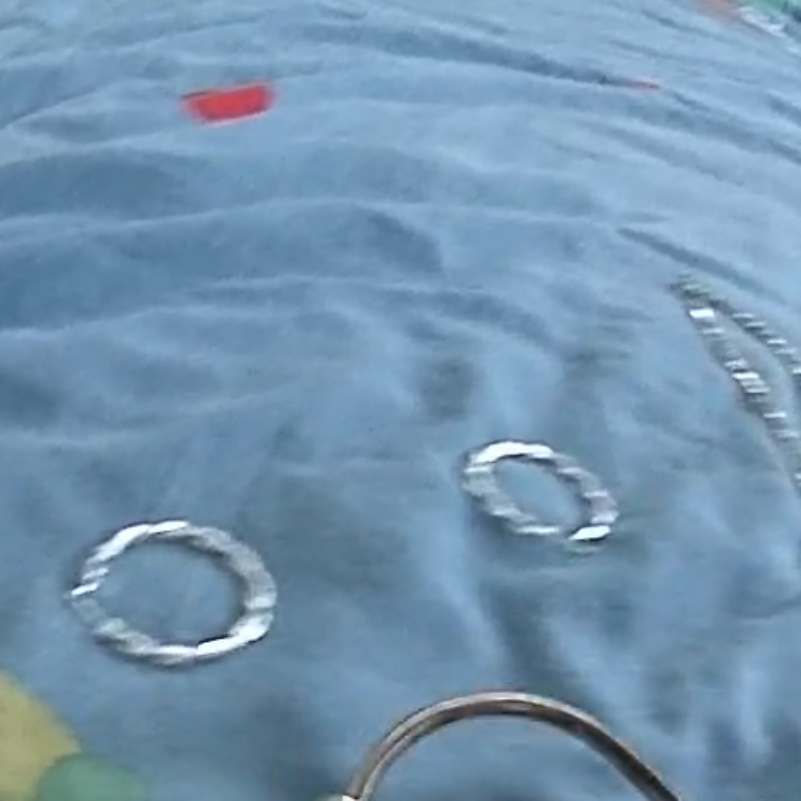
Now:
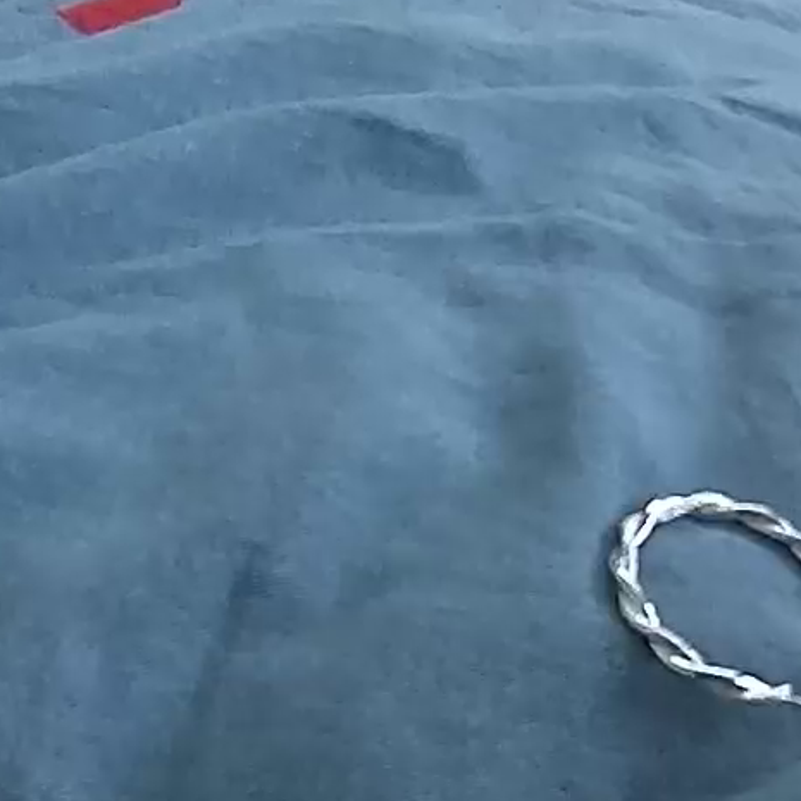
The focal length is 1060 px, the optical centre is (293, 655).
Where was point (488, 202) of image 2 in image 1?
[444, 279]
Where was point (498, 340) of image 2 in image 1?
[430, 355]
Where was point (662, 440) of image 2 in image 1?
[513, 418]
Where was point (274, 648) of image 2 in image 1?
[297, 465]
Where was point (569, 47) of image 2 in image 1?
[529, 179]
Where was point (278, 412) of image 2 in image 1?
[309, 370]
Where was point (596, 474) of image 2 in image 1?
[472, 425]
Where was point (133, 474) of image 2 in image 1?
[232, 385]
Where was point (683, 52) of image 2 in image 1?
[613, 191]
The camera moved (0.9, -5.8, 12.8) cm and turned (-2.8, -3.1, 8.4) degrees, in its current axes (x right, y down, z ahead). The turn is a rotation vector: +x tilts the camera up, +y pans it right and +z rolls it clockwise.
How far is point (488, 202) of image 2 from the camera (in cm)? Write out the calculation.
Same point in image 1: (444, 279)
Lens distortion: too large to triangulate
Depth by eye ~ 19.4 cm
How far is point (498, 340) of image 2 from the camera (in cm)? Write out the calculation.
Same point in image 1: (430, 355)
Lens distortion: too large to triangulate
Depth by eye ~ 16.6 cm
